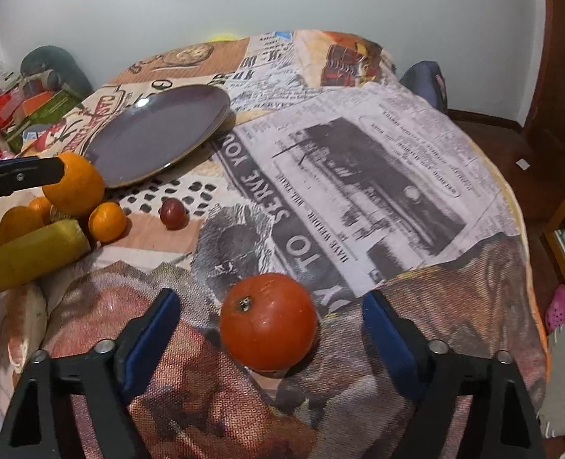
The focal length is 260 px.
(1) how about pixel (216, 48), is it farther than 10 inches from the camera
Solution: Yes
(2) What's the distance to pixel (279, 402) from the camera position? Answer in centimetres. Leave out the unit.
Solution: 11.2
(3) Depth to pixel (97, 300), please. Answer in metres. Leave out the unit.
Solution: 0.141
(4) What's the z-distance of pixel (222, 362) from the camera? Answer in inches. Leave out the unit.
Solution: 4.9
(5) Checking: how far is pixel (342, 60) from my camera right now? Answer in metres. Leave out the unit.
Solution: 0.385
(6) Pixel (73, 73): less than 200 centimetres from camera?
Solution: Yes
